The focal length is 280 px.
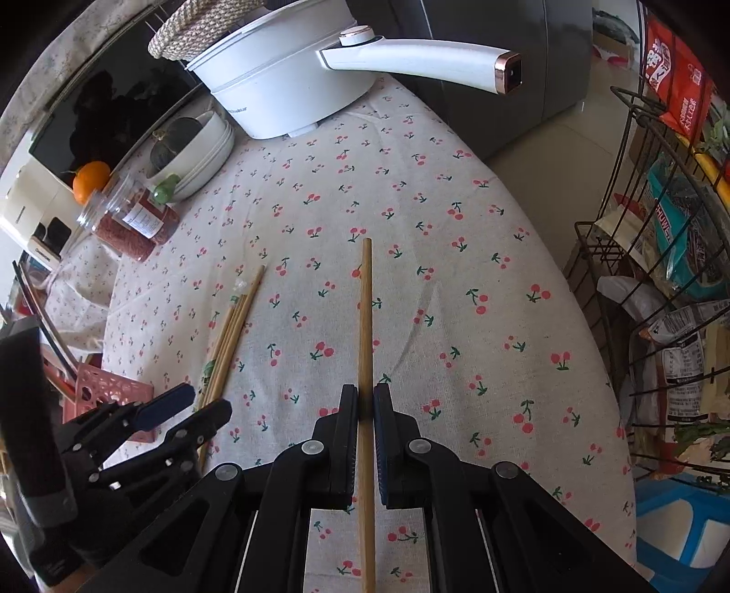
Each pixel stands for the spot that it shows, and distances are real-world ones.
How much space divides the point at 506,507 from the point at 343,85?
1.298 feet

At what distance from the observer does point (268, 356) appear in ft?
0.673

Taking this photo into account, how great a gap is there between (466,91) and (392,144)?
11.26 inches

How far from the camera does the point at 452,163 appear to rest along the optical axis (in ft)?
0.708

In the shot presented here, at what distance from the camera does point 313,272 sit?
0.719ft

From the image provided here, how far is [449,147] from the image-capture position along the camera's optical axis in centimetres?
22.4

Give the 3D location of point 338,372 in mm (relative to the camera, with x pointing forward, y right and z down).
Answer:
(183, -19, 34)

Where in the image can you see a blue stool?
[675,524]

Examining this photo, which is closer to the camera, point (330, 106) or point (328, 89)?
point (328, 89)

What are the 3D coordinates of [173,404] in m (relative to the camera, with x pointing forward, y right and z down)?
(0.164, -0.141, 0.061)

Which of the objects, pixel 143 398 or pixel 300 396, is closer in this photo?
pixel 300 396

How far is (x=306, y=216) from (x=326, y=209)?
2.1cm

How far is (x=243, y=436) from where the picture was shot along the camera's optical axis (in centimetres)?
18.8

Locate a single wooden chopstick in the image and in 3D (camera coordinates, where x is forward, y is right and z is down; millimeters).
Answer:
[365,319], at (148, -1, -1)

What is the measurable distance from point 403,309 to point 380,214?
0.088 metres

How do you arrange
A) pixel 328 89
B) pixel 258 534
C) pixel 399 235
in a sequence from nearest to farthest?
pixel 258 534 < pixel 399 235 < pixel 328 89

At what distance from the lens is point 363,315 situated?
0.489 feet

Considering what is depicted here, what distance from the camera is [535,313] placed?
15.1cm

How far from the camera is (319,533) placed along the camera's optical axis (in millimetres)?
145
